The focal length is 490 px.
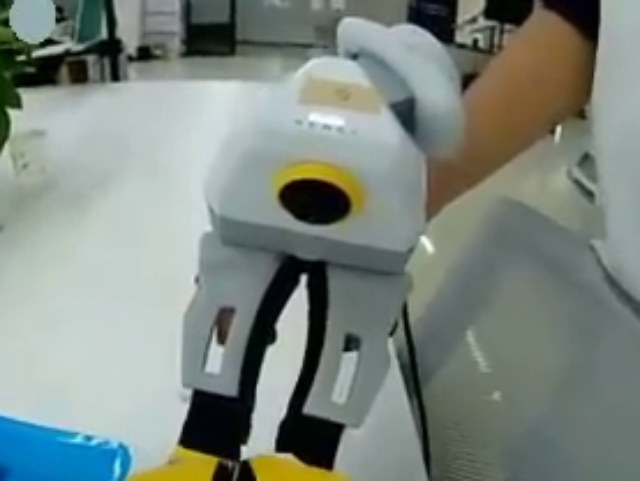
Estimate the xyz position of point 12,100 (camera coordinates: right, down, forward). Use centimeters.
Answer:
(-40.4, -19.2, 53.9)

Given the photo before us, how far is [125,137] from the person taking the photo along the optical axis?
95.0 centimetres

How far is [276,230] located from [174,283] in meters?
0.340

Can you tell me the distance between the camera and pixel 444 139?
0.542 ft

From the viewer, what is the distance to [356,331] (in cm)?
18.0

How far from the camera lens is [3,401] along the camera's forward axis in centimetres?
30.3

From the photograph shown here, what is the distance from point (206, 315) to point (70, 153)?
0.817 metres

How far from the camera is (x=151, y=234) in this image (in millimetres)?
574

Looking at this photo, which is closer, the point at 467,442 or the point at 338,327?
the point at 338,327

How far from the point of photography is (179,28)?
5.380 m

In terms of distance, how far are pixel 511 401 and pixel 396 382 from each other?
10.0 centimetres

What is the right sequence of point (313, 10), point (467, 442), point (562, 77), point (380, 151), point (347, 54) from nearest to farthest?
1. point (380, 151)
2. point (347, 54)
3. point (562, 77)
4. point (467, 442)
5. point (313, 10)

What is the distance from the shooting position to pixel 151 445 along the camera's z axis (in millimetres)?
300

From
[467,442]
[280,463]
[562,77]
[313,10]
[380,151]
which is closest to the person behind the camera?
[280,463]

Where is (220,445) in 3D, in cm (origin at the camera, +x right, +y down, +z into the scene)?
(-3.2, 7.1, 15.6)

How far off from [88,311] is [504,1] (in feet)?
16.474

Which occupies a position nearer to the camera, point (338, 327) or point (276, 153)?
point (276, 153)

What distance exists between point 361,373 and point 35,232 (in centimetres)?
53.4

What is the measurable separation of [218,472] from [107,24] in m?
1.839

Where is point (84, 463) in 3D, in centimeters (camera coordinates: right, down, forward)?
(-13.1, 13.1, 23.6)

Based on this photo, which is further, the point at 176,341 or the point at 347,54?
the point at 176,341

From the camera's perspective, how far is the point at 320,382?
0.169m

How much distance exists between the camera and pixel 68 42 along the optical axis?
146.1cm
